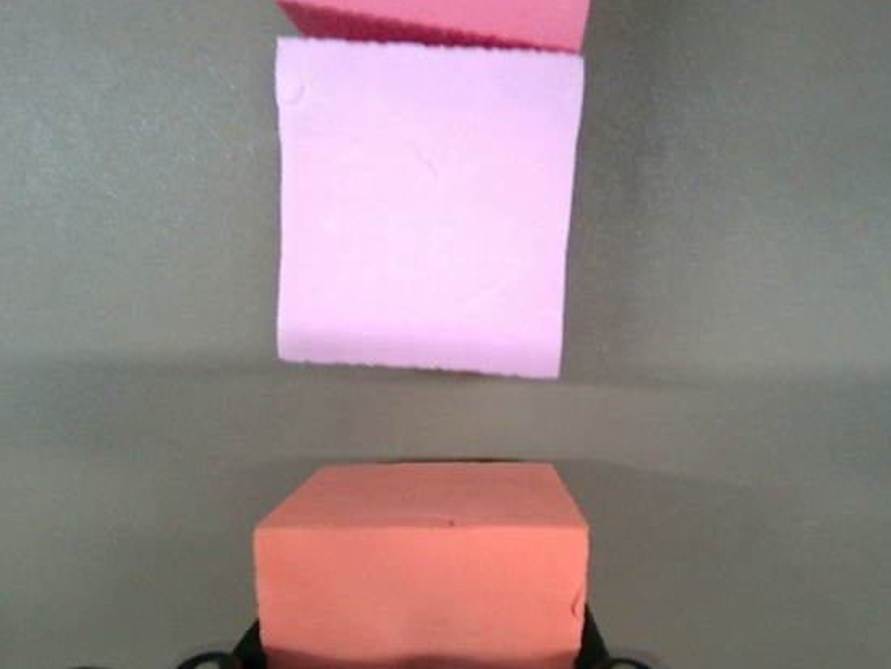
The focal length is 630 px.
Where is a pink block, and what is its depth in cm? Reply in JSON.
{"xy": [428, 156], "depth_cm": 13.3}
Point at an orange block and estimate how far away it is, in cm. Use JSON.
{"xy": [422, 587], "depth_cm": 11.6}
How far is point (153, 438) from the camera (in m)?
0.19
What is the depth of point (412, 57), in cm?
12.9
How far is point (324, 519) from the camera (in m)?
0.12
